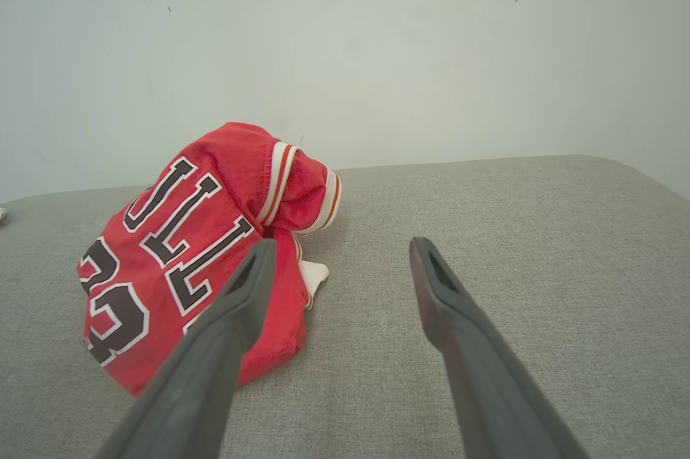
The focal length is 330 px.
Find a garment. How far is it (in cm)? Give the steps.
Pixel: (190, 254)
Edge pixels: (112, 377), (325, 165)
Size in pixels = √((325 - 112)² + (377 - 165)²) = 301 px
Real size ≈ 20.3 cm
Distance from the camera = focal length · real size / size in pixels = 330 · 20.3 / 301 = 22.3 cm
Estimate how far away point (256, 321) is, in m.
0.092
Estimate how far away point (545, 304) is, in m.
0.242
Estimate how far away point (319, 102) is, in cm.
61.8
